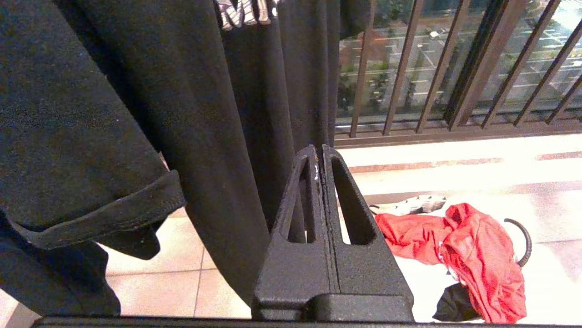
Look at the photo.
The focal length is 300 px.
Prompt: The surface at (439,57) or the garment at (473,255), farther from camera?
Response: surface at (439,57)

Prompt: Taking the surface at (498,258) as the reference, how far behind it is the surface at (196,299) in depth? In centimetres, please.
Response: 38.6

Prompt: Where along the depth axis is the surface at (465,125), counting from the camera? In centimetres, please.
Response: 115.2

